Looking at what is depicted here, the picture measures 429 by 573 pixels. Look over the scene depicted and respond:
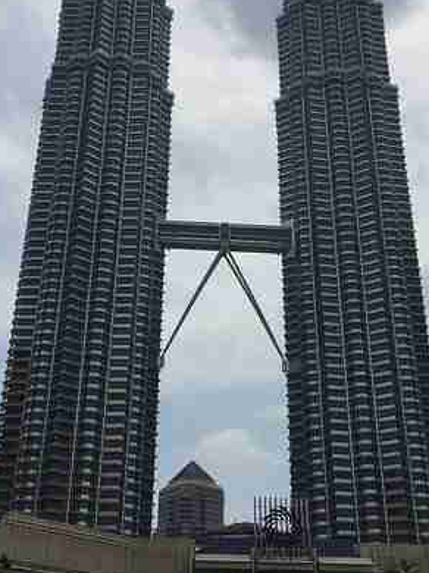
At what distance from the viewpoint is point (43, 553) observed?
243ft

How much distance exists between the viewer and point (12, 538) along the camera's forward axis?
237 ft

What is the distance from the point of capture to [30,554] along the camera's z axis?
239 feet

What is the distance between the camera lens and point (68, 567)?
75.7 meters

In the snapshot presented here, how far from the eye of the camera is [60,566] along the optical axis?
75.1 metres

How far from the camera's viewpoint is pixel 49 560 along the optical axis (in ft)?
244

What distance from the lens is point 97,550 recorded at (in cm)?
7956
